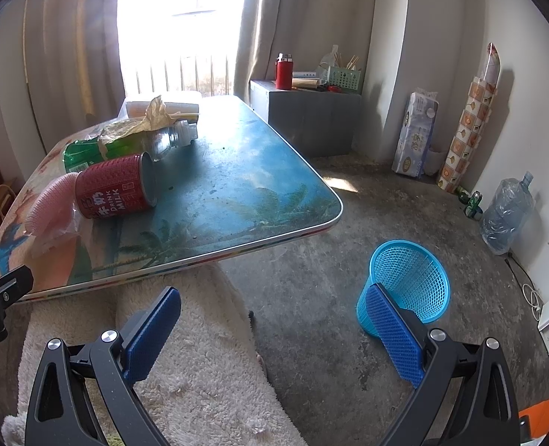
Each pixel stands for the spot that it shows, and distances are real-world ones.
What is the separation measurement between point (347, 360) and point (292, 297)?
255 mm

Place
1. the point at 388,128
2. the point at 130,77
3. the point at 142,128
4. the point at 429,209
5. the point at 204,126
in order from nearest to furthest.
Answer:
the point at 142,128 → the point at 204,126 → the point at 429,209 → the point at 388,128 → the point at 130,77

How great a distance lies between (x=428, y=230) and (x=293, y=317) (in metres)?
0.762

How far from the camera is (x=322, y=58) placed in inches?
42.50

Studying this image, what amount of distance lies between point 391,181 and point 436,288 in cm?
82.4

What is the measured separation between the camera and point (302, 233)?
23.3 centimetres

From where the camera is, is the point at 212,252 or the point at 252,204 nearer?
the point at 212,252

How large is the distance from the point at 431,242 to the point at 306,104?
87.9 centimetres

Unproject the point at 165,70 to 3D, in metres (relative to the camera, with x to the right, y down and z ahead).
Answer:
(-1.033, -1.458, 1.655)

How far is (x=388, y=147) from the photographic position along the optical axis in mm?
1232

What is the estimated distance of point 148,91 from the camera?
1754mm

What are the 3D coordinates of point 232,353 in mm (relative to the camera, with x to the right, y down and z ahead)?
(-37, 116, 180)

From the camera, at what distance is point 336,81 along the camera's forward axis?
1.055 m

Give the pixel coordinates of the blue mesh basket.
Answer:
(409, 280)

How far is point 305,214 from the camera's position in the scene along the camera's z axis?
9.81 inches

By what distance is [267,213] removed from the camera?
24.7 centimetres

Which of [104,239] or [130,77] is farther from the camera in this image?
[130,77]

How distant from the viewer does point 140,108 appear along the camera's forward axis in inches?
11.01
